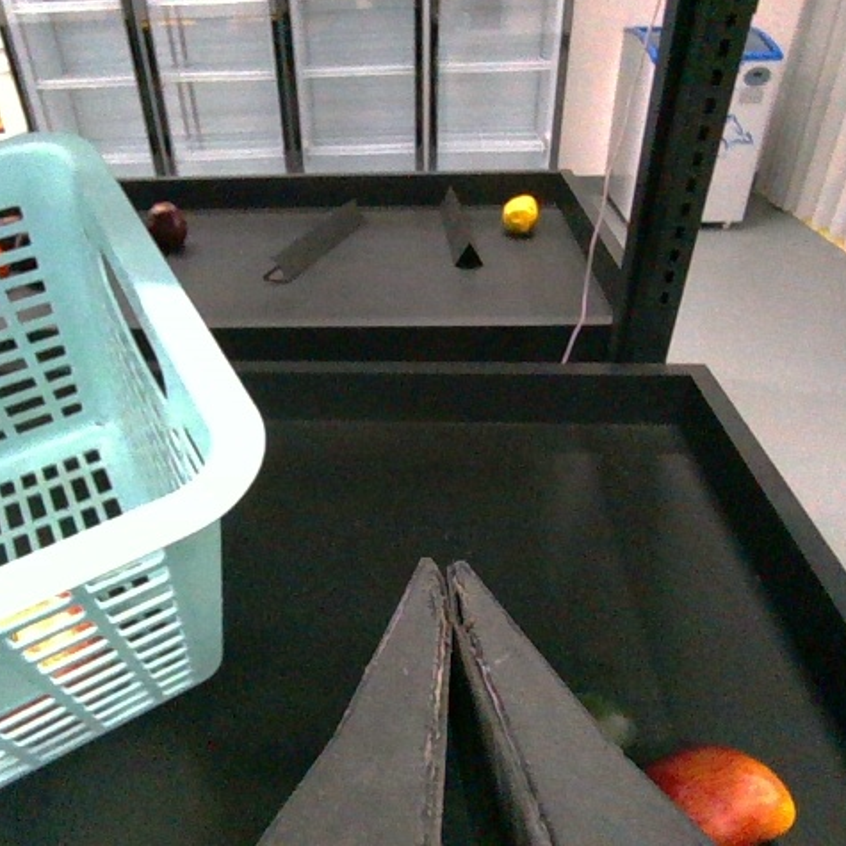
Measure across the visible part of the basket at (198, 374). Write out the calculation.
True size ≈ 30.2 cm
Opposite edges: (40, 136), (40, 766)
Size in the image = 766 − 136 = 630 px
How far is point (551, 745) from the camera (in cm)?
6.5
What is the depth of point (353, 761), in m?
0.063
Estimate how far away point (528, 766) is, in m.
0.063
